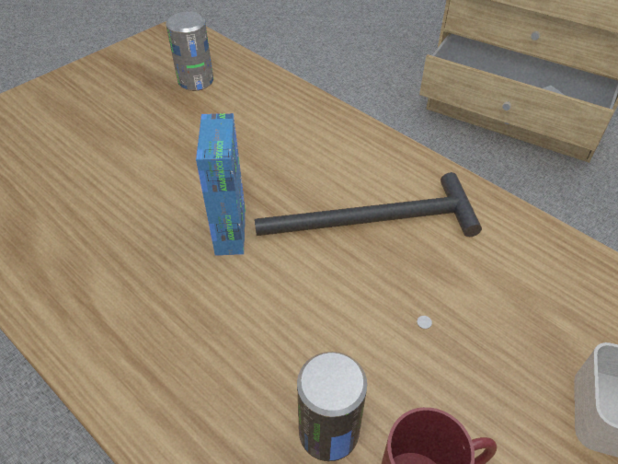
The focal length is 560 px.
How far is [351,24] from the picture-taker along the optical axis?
2627mm

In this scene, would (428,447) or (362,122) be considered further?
(362,122)

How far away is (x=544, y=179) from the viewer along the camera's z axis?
76.06 inches

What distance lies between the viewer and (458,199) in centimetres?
82.0

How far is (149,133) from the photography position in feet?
3.142

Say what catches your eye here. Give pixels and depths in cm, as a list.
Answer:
- can (190, 51): 97.6 cm
- box (222, 182): 68.1 cm

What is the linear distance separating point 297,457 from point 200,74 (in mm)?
690

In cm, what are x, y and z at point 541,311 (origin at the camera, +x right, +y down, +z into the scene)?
(30.2, 10.3, 72.0)

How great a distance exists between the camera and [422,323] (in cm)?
70.7

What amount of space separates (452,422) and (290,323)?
0.846 ft

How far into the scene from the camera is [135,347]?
2.260 feet

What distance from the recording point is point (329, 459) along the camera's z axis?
0.588 metres

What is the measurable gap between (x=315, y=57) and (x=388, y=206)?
1779mm

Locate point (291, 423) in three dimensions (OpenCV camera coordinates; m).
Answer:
(-0.019, 0.211, 0.625)

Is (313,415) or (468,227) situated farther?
(468,227)

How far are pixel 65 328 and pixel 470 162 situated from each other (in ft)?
5.231

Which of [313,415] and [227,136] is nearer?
[313,415]

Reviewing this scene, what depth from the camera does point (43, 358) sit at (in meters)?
0.680
